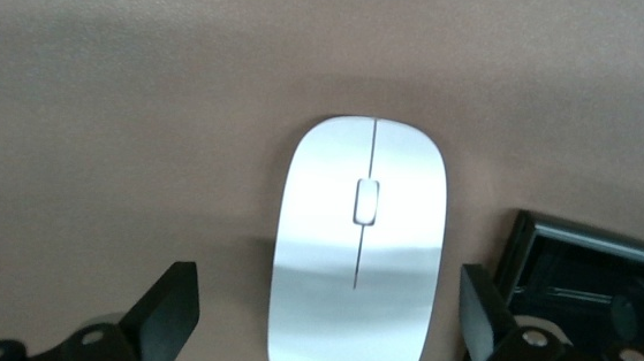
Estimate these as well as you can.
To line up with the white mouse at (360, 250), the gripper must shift right.
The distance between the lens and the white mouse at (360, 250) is 0.15 metres.
